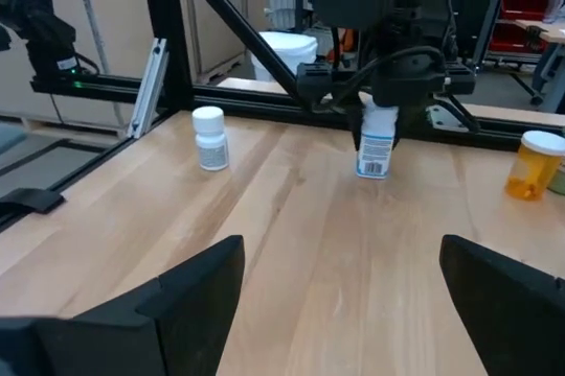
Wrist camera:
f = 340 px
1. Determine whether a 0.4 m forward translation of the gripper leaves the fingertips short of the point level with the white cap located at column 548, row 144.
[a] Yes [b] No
[b]
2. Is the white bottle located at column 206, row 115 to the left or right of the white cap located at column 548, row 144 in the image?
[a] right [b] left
[b]
